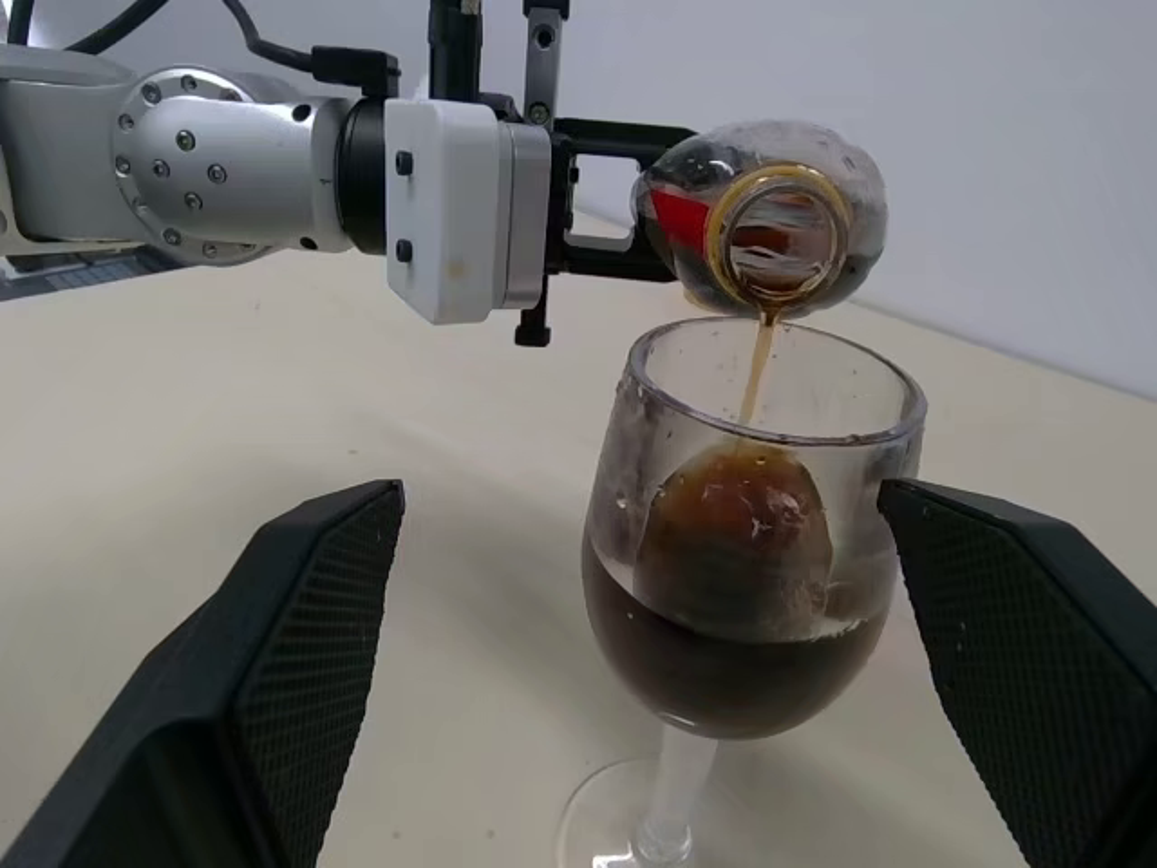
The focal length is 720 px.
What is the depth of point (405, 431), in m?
0.430
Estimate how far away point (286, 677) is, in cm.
6.5
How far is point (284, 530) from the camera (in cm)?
7.7
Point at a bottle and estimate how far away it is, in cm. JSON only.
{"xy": [805, 188], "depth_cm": 14.4}
